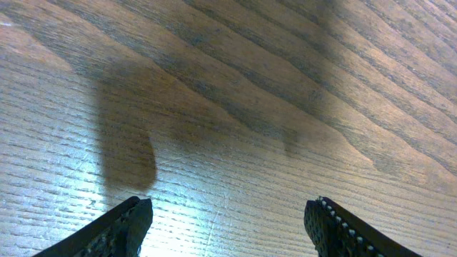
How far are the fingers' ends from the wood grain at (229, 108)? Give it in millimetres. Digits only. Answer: 45
